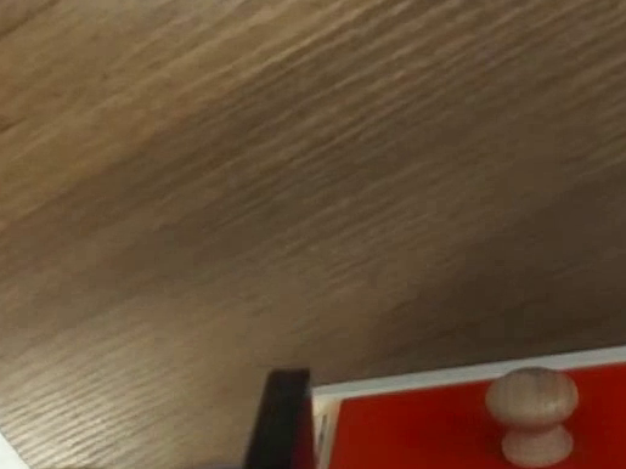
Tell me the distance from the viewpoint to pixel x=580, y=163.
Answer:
25.2 cm.
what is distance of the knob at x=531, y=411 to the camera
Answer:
21.6 cm.
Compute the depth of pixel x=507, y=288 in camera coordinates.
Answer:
26.7 cm.
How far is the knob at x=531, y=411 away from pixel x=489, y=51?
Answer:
9.9 cm.
